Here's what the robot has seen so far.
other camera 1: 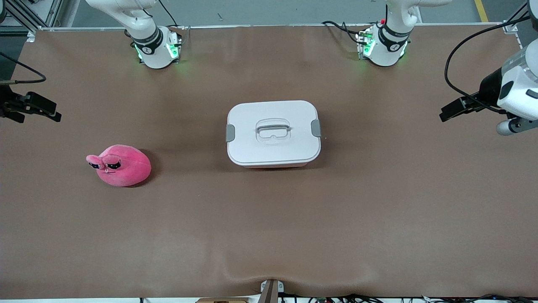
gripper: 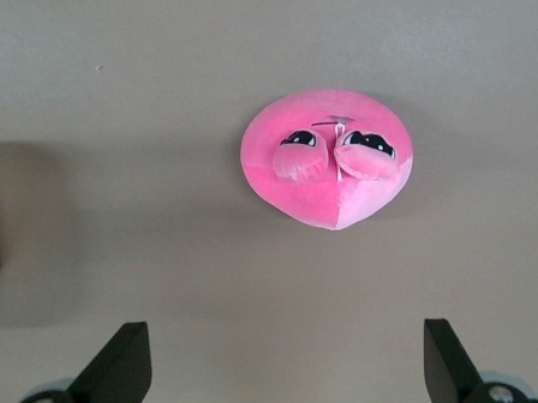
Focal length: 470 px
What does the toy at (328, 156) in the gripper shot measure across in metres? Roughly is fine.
approximately 0.16m
